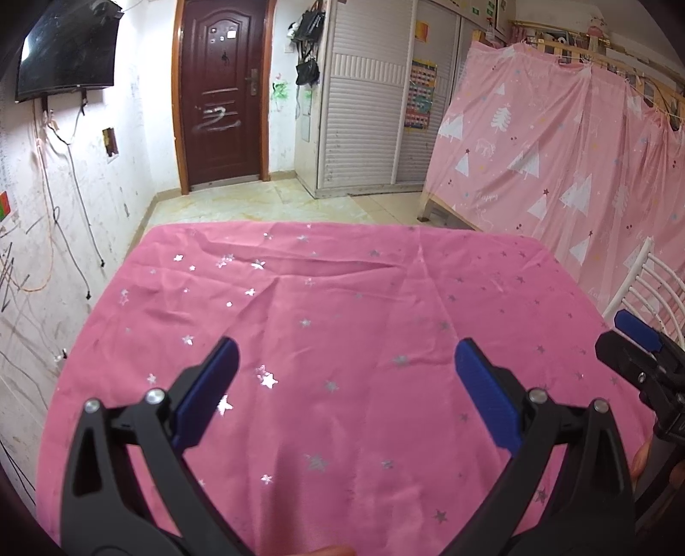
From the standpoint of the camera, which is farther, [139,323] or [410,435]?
[139,323]

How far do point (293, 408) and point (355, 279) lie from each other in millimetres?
131

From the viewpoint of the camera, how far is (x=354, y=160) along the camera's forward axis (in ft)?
6.90

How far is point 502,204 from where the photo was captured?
134.7 cm

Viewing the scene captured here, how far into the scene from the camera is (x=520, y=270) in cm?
28.1

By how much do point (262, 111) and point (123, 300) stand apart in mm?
2432

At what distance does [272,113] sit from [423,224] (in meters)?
1.71

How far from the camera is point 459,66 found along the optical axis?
6.142ft

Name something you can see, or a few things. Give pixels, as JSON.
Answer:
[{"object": "white chair", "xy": [651, 291]}]

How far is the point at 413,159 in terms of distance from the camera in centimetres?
238.0

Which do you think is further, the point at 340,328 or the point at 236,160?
the point at 236,160

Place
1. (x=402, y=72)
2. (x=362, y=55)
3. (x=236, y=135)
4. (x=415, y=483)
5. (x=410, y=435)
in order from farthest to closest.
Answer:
1. (x=236, y=135)
2. (x=402, y=72)
3. (x=362, y=55)
4. (x=410, y=435)
5. (x=415, y=483)

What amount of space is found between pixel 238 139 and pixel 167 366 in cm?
252.9

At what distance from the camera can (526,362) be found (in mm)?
173

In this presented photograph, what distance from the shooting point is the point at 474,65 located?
4.104 ft

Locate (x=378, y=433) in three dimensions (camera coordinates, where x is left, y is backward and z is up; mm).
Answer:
(-18, -130, -94)

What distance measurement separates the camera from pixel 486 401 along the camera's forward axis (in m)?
0.08

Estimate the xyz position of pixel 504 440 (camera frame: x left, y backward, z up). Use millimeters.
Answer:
(-49, -58, -53)
